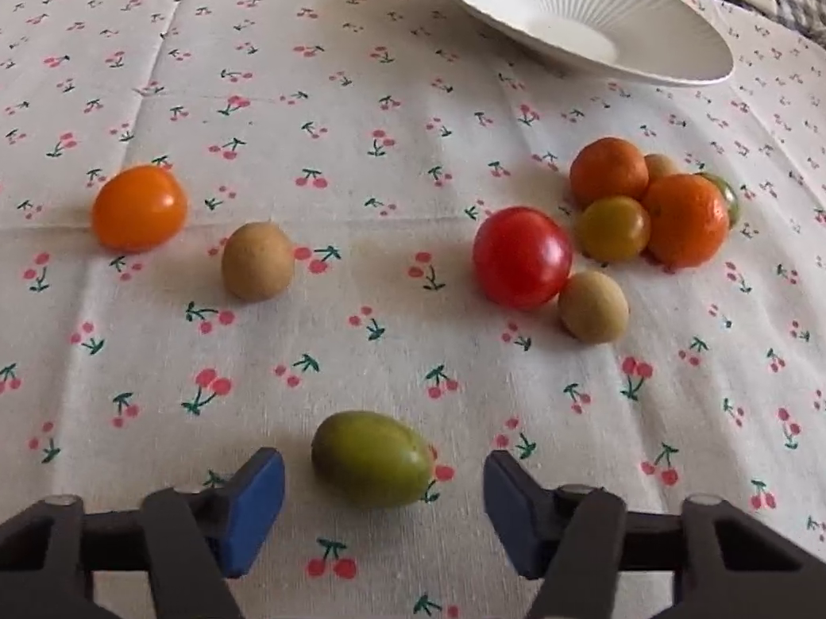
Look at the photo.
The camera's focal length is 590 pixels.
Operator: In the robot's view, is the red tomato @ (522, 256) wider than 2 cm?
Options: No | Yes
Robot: Yes
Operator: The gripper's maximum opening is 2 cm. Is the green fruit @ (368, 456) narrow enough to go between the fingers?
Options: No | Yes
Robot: No
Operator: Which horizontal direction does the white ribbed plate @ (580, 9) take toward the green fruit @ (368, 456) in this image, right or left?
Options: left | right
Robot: left
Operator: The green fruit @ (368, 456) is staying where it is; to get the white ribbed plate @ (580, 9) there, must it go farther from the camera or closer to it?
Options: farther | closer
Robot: closer
